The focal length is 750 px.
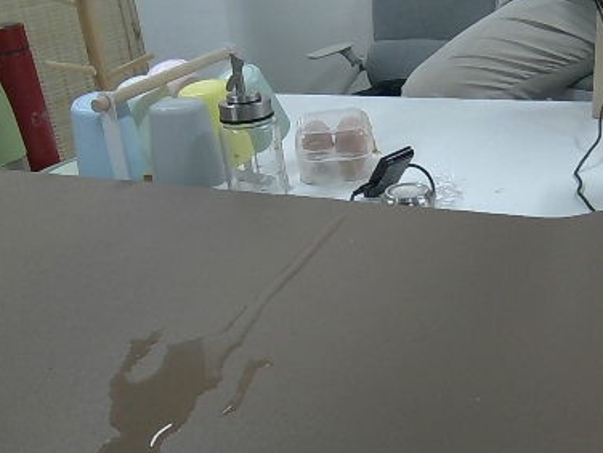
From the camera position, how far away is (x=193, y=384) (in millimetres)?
415

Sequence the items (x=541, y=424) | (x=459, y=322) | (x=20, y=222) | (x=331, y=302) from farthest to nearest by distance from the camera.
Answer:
(x=20, y=222)
(x=331, y=302)
(x=459, y=322)
(x=541, y=424)

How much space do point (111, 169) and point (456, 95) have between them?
2.376 ft

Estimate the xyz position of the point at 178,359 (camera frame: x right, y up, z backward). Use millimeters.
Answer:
(-72, -78, -441)

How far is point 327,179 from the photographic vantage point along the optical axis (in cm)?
97.0

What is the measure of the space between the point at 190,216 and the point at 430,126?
1.949ft

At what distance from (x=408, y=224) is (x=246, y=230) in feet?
0.424

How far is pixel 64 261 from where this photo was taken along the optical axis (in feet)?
1.925

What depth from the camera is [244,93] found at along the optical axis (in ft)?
2.359

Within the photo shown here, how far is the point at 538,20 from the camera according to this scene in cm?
137.6

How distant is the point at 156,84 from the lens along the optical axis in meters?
0.822

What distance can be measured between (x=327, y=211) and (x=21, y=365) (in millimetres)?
265

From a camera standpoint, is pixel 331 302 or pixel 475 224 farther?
pixel 475 224

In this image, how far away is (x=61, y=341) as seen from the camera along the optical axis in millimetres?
475

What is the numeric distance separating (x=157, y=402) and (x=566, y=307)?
0.243 m

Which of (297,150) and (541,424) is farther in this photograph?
(297,150)

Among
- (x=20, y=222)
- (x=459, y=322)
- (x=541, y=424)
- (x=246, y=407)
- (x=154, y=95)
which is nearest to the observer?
(x=541, y=424)

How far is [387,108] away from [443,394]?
0.936 meters

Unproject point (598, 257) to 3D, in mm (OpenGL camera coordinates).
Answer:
(200, -21, -487)

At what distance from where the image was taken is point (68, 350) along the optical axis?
1.523ft

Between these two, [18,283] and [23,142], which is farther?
[23,142]

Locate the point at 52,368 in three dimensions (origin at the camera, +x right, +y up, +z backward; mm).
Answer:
(-146, -84, -449)

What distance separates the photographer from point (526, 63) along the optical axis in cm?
134.9
